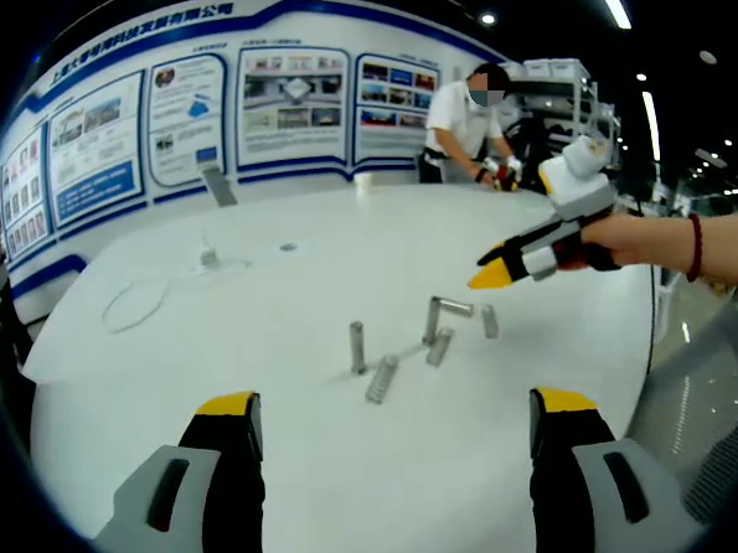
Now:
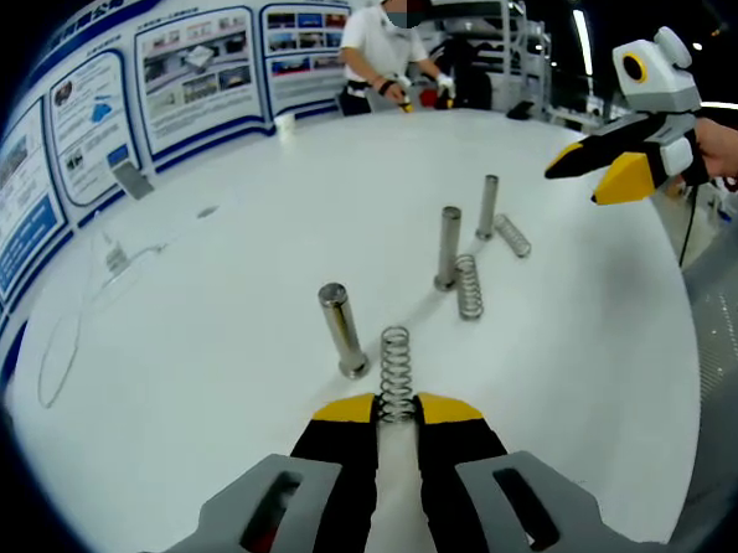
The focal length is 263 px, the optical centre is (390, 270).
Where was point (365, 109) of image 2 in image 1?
[437, 179]
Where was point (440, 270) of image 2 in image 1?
[426, 333]
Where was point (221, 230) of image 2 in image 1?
[298, 266]
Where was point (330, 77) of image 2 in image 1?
[413, 137]
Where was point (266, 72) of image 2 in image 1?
[355, 119]
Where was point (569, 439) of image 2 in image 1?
[462, 447]
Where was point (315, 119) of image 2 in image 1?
[393, 177]
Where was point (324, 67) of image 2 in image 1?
[408, 126]
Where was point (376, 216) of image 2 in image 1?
[406, 288]
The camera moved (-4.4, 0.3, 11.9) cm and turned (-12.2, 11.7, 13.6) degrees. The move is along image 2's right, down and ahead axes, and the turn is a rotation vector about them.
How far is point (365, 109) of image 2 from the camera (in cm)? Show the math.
Same point in image 1: (437, 179)
Lens distortion: too large to triangulate
Estimated depth ≈ 125.2 cm
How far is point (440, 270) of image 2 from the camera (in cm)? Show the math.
Same point in image 1: (426, 333)
Lens distortion: small
Without the rotation = (426, 333) rotated by (12.2, -11.7, -13.6) degrees = (379, 272)
Shift in x = 379 - 440 = -61 px
Pixels from centre = 379 - 390 = -11 px
Depth = (focal length · move right - pixels from centre · move ahead) / shift = (263 · (-4.4) - (-11) · 11.9) / (-61) = (-1157.2 - (-130.9)) / (-61) = -1026.3 / (-61) = 16.8 cm
